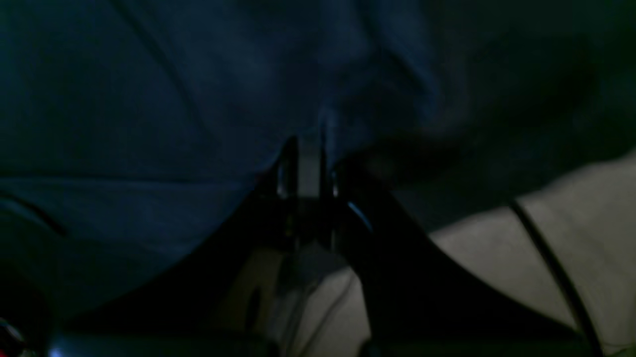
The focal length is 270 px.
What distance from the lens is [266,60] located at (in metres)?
0.147

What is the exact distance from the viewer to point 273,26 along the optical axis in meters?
0.139

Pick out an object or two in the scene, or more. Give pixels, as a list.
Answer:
- T-shirt [149, 123]

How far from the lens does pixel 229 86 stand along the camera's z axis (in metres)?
0.153

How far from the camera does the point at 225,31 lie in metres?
0.144

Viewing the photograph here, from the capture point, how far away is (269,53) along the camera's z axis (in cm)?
14.5

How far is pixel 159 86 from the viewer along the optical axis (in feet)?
0.517

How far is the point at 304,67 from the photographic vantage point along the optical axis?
0.473 ft

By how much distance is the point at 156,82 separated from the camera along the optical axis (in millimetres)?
157
